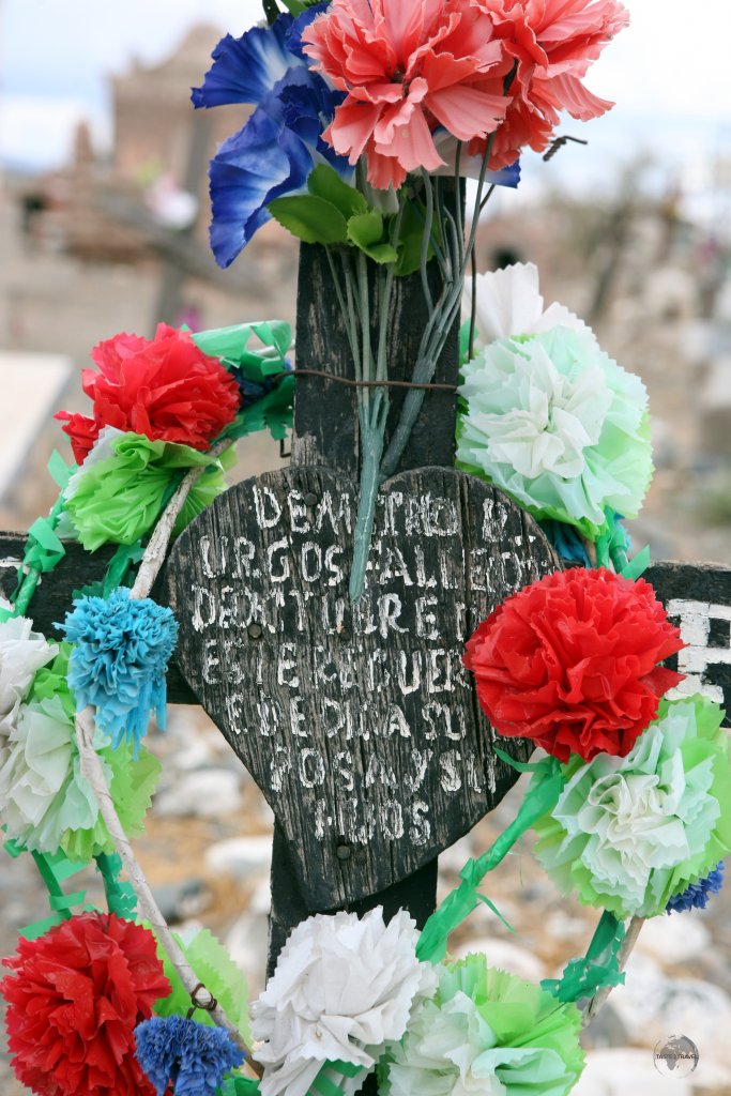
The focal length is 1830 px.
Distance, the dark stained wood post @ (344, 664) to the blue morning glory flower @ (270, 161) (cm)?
24.8

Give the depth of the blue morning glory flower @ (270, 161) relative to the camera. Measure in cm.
87.2

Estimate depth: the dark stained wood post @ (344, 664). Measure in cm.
91.3

